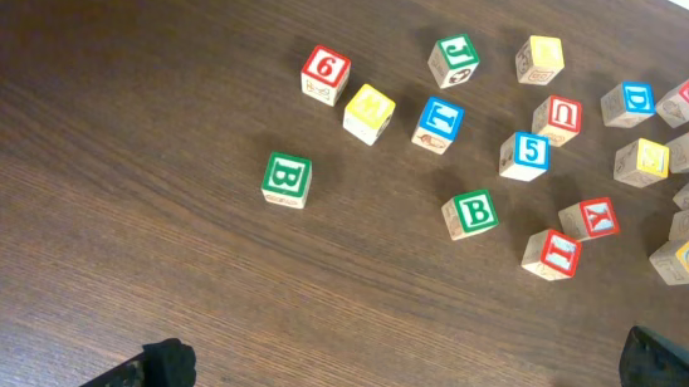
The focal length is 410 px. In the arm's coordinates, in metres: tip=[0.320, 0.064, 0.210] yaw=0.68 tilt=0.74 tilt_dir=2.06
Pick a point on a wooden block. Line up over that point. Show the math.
Wooden block: at (641, 157)
Going straight down, the gripper lands at: (343, 337)
Offset right in the image ~ 0.253 m
Offset up in the image ~ 0.153 m
Image right, in the arm's axes = (cos(yaw), sin(yaw)) = (cos(0.68), sin(0.68)) = (0.778, 0.629)
Image up, in the arm's axes = (-sin(yaw), cos(yaw)) = (-0.629, 0.778)
Move = offset right * image right + offset up * image up = 0.253 * (0.778, 0.629) + 0.153 * (-0.629, 0.778) = (0.101, 0.278) m
Target = tip + move = (0.320, 0.064) + (0.101, 0.278) = (0.421, 0.342) m
Distance to move = sqrt(0.101**2 + 0.278**2) = 0.296 m
Lined up before moving (within 0.02 m)? 0.296 >= 0.02, so no
